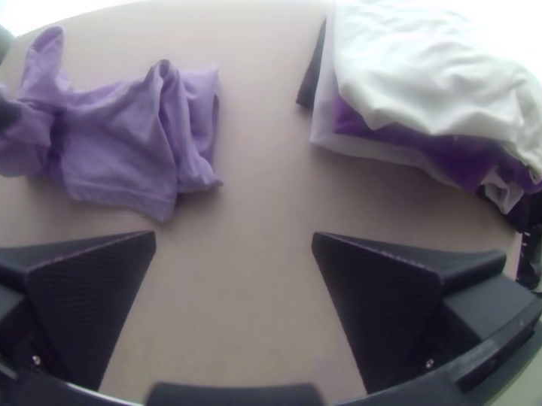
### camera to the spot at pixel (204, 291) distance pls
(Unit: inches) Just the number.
9.7

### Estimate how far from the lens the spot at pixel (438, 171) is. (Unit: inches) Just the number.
8.5

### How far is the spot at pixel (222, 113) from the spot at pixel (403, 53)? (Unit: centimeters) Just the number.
19.6

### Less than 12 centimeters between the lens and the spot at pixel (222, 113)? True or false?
false

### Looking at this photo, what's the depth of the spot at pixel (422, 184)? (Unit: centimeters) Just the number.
24.5

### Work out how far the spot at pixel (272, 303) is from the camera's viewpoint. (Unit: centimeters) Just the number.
24.1

